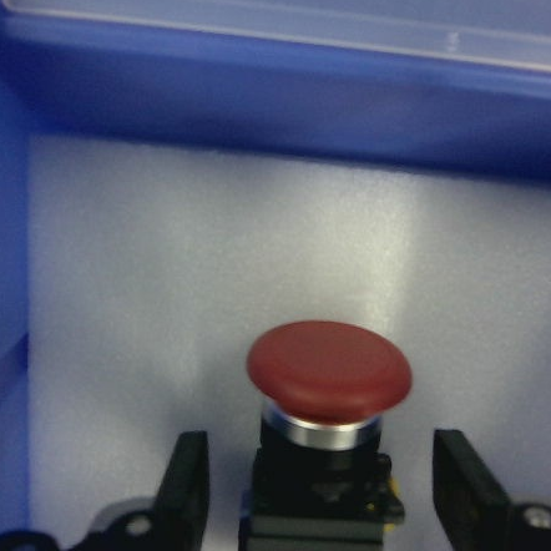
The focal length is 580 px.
How wide do my fingers need to spread to hold the red-capped button at (x=330, y=373)? 39 millimeters
